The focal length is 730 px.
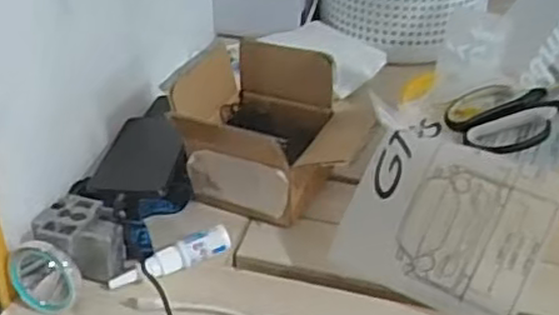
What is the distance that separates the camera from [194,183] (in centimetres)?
66.7

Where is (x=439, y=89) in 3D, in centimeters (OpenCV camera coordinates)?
(15.4, -6.6, 73.2)

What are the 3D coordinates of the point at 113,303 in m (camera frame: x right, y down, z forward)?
(-0.131, 0.115, 0.562)

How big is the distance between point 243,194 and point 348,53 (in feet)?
1.03

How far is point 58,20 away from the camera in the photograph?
1.929 feet

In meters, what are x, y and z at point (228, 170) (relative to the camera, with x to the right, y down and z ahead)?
(-0.045, 0.012, 0.638)

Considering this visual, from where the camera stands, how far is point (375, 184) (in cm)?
58.3

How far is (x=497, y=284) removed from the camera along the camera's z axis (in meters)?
0.55

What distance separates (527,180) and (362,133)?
5.19 inches

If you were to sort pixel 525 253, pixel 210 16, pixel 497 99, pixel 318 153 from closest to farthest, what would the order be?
pixel 525 253 → pixel 318 153 → pixel 497 99 → pixel 210 16

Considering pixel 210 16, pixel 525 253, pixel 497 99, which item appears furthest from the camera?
pixel 210 16

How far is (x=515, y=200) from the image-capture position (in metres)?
0.56

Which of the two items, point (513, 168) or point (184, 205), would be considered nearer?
point (513, 168)

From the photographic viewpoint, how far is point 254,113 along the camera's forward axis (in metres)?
0.73

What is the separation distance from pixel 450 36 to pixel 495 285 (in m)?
0.28

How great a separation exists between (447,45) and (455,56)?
1.6 centimetres

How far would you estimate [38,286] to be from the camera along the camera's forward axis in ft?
1.78

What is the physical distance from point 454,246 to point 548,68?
9.89 inches

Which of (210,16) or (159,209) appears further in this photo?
(210,16)

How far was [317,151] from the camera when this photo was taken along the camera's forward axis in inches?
24.39

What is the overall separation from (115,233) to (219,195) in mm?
114

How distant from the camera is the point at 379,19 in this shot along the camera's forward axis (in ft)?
2.88

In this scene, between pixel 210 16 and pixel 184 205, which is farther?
pixel 210 16
